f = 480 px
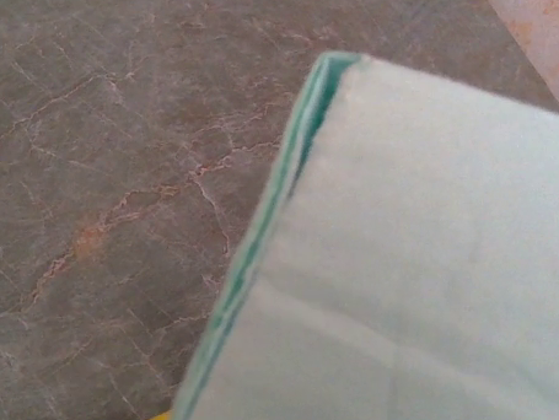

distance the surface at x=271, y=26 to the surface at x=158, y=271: 20.3 cm.
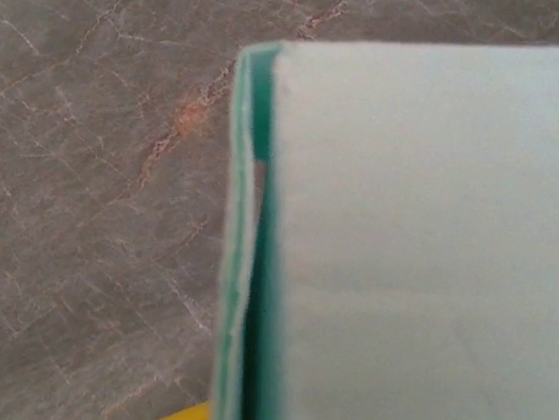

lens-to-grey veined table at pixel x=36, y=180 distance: 14.3 cm.
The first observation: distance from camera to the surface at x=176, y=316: 18.6 cm.
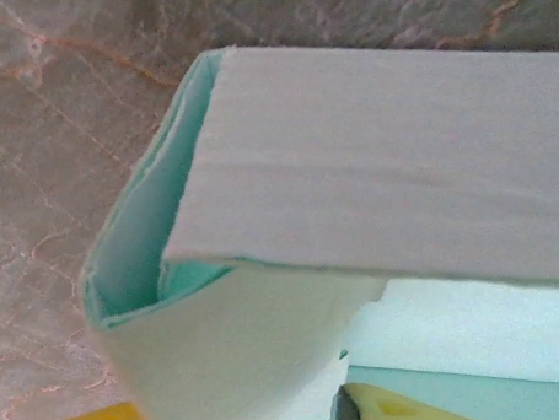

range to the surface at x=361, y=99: 6.1 cm.
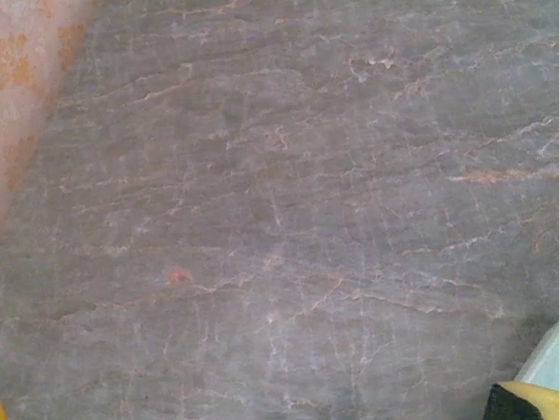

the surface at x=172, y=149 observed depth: 41.1 cm.
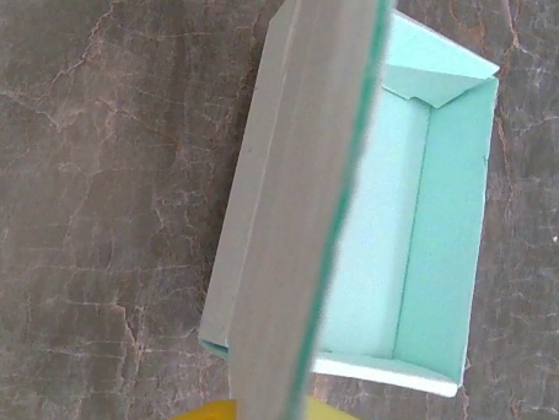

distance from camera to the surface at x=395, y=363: 21.1 cm.
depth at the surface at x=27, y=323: 19.0 cm.
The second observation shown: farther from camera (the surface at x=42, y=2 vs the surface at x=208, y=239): The surface at x=42, y=2.
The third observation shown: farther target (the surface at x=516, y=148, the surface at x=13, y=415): The surface at x=13, y=415.
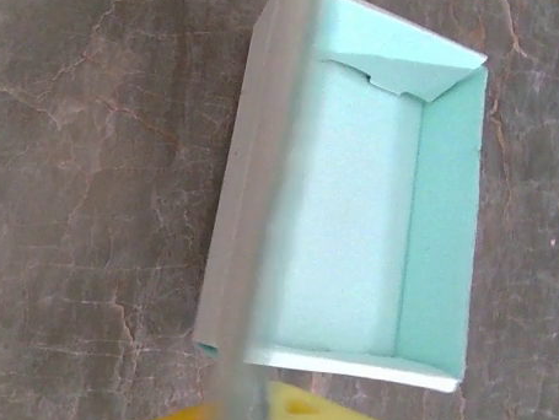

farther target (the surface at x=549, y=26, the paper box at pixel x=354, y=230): The surface at x=549, y=26.
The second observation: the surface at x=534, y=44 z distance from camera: 21.2 cm.
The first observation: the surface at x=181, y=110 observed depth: 24.2 cm.
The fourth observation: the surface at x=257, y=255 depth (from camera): 36.6 cm.
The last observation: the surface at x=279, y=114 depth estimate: 22.1 cm.
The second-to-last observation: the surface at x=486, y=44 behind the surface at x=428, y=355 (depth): 7.2 cm.
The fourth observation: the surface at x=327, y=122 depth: 40.4 cm.
